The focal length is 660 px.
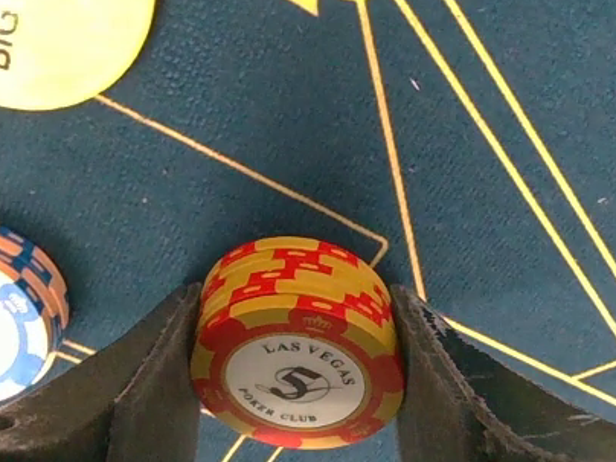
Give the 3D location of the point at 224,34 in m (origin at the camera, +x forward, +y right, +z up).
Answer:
(0.119, -0.015, 0.036)

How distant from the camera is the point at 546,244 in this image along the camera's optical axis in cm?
14.5

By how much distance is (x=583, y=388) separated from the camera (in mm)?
169

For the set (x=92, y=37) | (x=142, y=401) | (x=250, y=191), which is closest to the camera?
(x=142, y=401)

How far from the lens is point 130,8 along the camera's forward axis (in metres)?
0.113

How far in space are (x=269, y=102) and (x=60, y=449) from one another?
8.1 centimetres

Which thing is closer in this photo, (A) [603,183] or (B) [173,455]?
(B) [173,455]

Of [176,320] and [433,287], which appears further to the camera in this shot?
[433,287]

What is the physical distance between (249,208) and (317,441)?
50mm

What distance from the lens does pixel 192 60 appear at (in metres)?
0.121

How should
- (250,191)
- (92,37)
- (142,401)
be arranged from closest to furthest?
(142,401) < (92,37) < (250,191)

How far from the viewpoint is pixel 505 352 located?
16.1 centimetres

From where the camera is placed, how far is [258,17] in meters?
0.118

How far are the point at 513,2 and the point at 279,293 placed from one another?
0.068 meters

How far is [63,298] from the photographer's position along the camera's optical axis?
0.143 meters

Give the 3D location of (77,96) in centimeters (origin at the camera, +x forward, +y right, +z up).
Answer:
(12.0, -4.2, 2.5)

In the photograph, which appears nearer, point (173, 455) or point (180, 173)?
point (173, 455)

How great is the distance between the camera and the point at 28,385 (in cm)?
14.2

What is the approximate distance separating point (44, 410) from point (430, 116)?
0.087 metres

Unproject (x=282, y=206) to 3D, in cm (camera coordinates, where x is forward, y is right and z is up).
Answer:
(13.8, -0.5, 0.5)

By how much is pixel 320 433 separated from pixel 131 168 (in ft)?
0.217

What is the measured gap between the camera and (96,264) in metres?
0.143

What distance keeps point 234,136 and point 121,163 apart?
2.3 cm
